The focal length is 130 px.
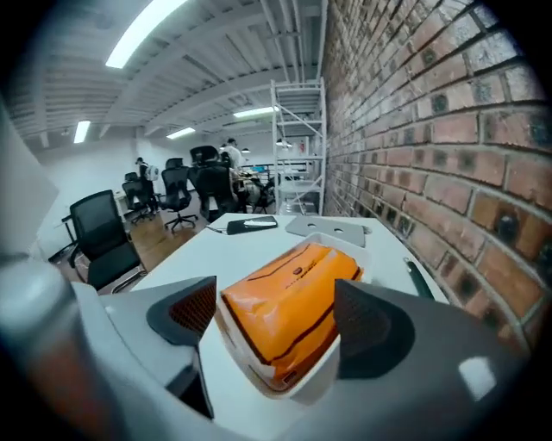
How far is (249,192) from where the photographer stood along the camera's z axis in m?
1.50

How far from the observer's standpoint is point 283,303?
0.10 m

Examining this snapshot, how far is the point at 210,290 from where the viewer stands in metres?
0.07

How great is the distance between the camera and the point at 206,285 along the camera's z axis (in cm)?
6.5

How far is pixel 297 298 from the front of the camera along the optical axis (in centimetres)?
10.3

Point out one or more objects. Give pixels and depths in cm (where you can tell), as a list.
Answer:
- orange tissue pack [293,306]: 9.7 cm
- shallow white box [324,379]

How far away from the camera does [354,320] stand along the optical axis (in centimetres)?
5.3

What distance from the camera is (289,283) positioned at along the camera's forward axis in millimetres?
117
